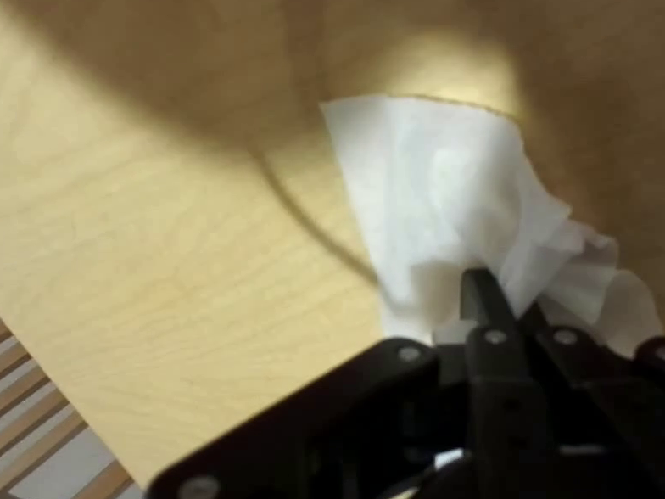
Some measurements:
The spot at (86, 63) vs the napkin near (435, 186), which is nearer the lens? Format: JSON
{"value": "napkin near (435, 186)"}
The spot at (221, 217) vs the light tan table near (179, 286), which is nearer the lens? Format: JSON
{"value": "spot at (221, 217)"}
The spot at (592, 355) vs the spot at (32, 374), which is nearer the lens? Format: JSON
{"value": "spot at (592, 355)"}
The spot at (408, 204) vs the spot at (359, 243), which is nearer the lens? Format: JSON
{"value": "spot at (408, 204)"}
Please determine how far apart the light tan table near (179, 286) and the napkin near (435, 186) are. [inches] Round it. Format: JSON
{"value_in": 6}
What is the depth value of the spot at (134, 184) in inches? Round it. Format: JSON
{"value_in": 10}
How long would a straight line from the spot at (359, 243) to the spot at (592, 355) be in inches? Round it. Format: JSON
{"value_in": 4}
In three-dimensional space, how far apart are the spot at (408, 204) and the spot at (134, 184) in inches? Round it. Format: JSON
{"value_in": 5}
